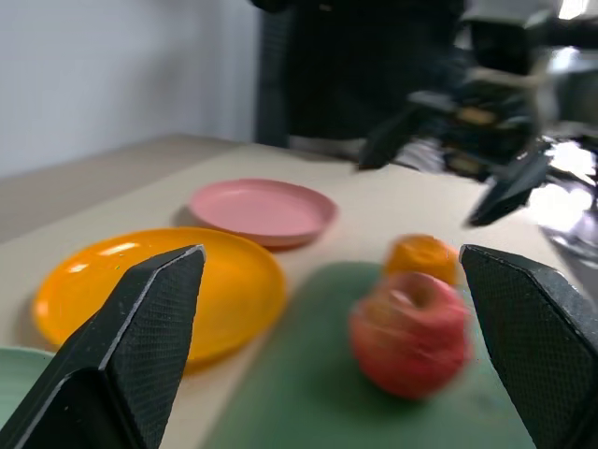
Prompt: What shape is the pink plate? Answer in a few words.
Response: Round, like a disc

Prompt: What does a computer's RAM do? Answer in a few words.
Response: Temporarily stores data in use

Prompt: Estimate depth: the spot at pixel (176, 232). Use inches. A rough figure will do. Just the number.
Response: 15

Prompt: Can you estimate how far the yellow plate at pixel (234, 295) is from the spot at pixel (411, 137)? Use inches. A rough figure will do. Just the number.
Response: 8

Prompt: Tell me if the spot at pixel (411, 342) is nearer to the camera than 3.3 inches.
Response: no

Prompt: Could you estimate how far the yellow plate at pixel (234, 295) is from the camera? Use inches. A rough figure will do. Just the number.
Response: 13

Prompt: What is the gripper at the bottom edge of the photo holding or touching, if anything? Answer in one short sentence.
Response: It does not appear to be holding anything, as its fingers are open.

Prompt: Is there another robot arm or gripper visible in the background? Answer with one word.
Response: Yes

